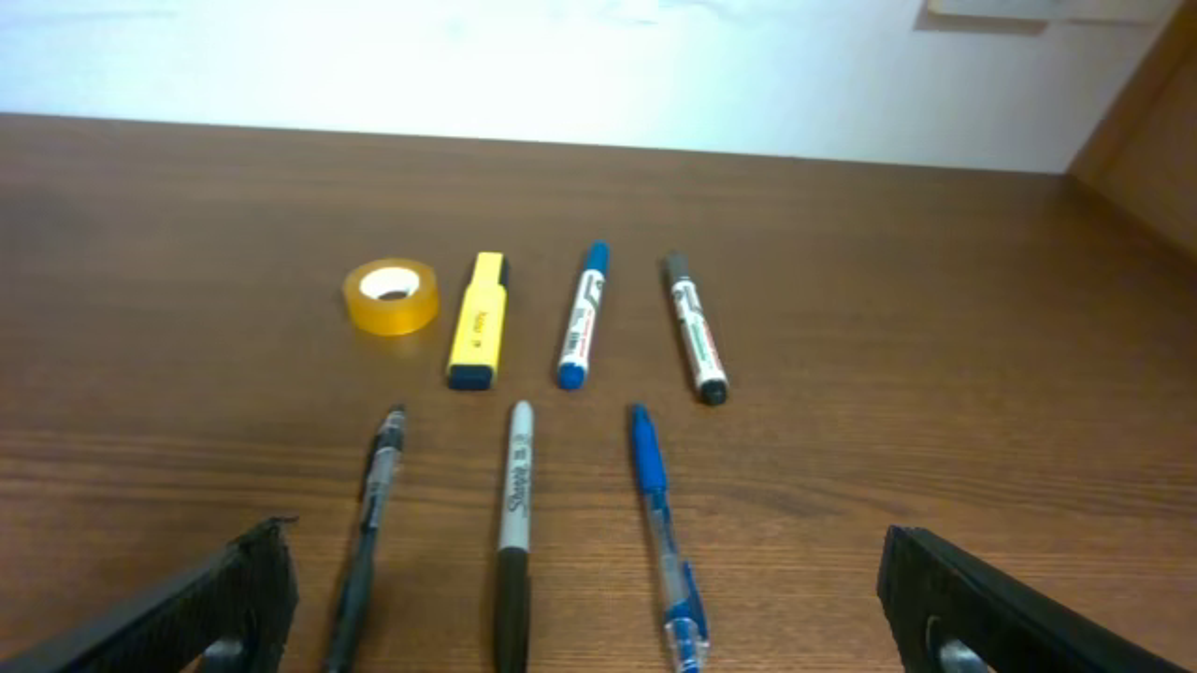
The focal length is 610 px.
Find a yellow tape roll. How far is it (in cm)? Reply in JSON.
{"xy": [393, 296], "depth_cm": 37.7}
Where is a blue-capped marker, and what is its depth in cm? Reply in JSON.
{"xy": [584, 316], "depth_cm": 36.3}
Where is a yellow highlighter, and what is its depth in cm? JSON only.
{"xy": [483, 305], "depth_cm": 36.5}
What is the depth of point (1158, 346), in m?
0.413
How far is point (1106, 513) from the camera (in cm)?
29.9
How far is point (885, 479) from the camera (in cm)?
30.4
